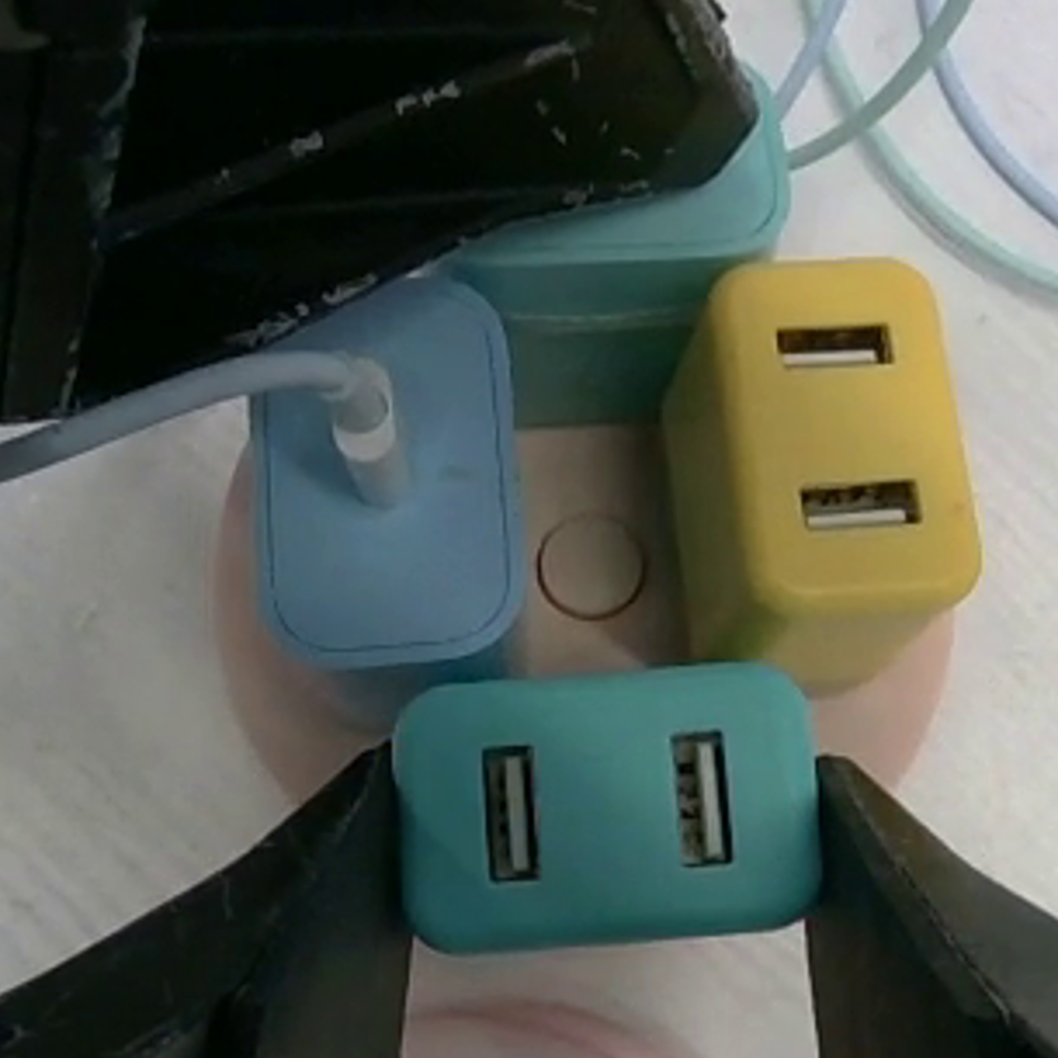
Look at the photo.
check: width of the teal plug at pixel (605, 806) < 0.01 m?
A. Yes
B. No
B. No
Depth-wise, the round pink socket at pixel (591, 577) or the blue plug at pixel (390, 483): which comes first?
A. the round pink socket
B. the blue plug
B. the blue plug
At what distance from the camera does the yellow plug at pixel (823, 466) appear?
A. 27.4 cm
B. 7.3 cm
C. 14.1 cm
C. 14.1 cm
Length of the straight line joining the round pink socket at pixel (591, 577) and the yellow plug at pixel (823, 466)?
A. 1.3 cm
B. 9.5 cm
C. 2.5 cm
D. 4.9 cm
D. 4.9 cm
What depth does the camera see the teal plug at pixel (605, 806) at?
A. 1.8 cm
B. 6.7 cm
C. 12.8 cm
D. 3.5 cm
C. 12.8 cm
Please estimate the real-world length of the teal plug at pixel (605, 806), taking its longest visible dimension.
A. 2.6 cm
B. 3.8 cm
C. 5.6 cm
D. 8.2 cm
B. 3.8 cm
